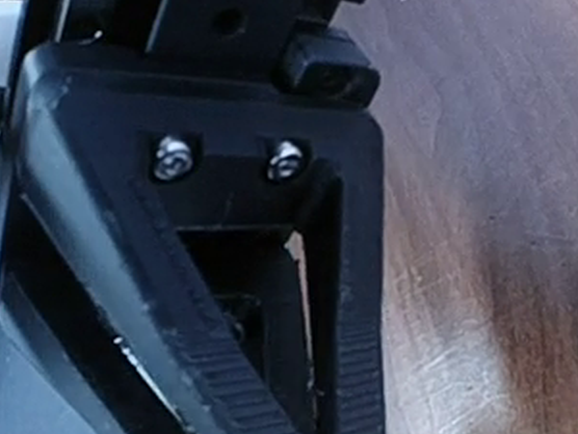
Where along the depth axis is the point at (60, 265), counting from the camera in centimetres? Round it.
Approx. 12 cm.
Where along the depth axis is the point at (116, 195), counting from the camera in centimetres? Round it.
Approx. 9 cm.
Where along the depth axis is the point at (270, 249), counting from the camera in centimetres? Round it.
Approx. 15 cm.
Where along the depth axis is the point at (347, 272), counting from the camera in centimetres? Round it.
Approx. 11 cm.
